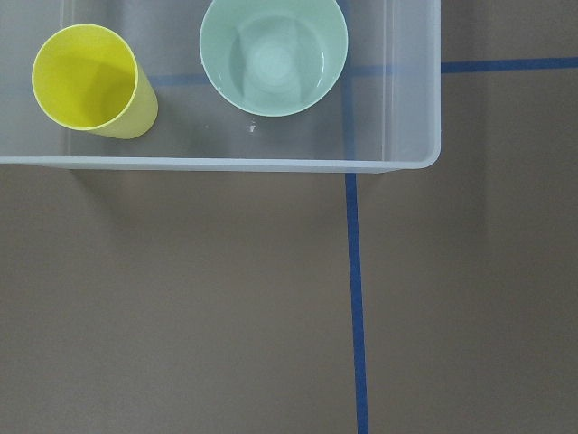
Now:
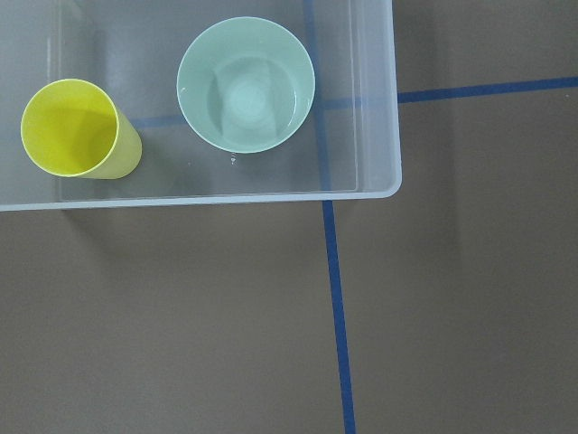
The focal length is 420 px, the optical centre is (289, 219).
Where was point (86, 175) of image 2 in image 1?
[98, 131]
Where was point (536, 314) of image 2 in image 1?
[559, 302]
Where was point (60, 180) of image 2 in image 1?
[69, 135]
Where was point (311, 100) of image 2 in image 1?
[341, 65]
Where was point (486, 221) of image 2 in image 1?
[515, 203]
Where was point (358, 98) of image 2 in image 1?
[389, 65]
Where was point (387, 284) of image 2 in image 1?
[408, 263]
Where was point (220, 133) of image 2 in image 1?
[242, 95]
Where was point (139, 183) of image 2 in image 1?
[153, 144]
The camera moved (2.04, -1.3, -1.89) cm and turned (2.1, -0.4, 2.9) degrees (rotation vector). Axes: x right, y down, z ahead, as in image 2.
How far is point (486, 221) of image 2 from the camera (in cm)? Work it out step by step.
In image 1: (515, 203)
Lens distortion: small
With the camera's turn undone = (515, 203) rotated by (-2.1, 0.4, -2.9) degrees = (518, 207)
Disparity in x = 518 - 486 = 32 px
Pixels from centre = 518 - 289 = 229 px
Depth = (focal length · move right - pixels from centre · move ahead) / disparity = (420 · 2.04 - 229 · (-1.89)) / 32 = (856.8 - (-432.81)) / 32 = 1289.61 / 32 = 40.3 cm
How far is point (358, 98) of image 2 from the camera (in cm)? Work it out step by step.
In image 1: (389, 65)
Lens distortion: small
With the camera's turn undone = (389, 65) rotated by (-2.1, 0.4, -2.9) degrees = (383, 77)
Disparity in x = 383 - 358 = 25 px
Pixels from centre = 383 - 289 = 94 px
Depth = (focal length · move right - pixels from centre · move ahead) / disparity = (420 · 2.04 - 94 · (-1.89)) / 25 = (856.8 - (-177.66)) / 25 = 1034.46 / 25 = 41.4 cm
